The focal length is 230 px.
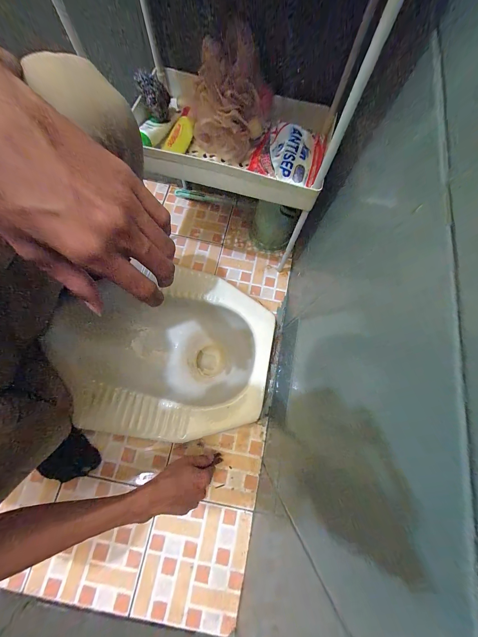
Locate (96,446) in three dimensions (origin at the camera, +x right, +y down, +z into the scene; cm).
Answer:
(-30.6, 27.6, 48.9)

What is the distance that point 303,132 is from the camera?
0.42 m

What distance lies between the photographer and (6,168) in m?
0.12

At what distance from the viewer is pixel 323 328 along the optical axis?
539 millimetres

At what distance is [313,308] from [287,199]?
0.27 metres

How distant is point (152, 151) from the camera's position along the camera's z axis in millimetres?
379

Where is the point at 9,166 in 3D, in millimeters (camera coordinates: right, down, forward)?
(-116, -77, 115)

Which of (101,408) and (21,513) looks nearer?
(21,513)

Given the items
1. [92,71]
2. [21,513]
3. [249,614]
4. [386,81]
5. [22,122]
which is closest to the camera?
[22,122]

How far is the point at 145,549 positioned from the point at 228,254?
689mm

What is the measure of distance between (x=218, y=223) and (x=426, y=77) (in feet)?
1.63

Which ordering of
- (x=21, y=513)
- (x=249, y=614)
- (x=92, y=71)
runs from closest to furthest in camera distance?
(x=92, y=71) → (x=21, y=513) → (x=249, y=614)

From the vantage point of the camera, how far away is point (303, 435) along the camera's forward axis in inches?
20.05

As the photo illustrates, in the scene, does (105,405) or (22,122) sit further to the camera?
(105,405)

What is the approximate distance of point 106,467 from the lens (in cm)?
48.3

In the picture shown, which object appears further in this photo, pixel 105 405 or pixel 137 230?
pixel 105 405

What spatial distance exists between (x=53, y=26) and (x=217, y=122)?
0.736ft

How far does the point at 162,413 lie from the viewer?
0.48m

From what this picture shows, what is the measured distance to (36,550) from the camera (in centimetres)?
30.4

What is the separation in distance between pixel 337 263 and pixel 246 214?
28.7 centimetres

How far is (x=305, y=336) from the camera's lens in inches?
21.70

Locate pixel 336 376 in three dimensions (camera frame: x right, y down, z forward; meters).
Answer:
(0.221, 0.131, 0.515)

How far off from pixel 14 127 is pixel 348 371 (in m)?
0.57
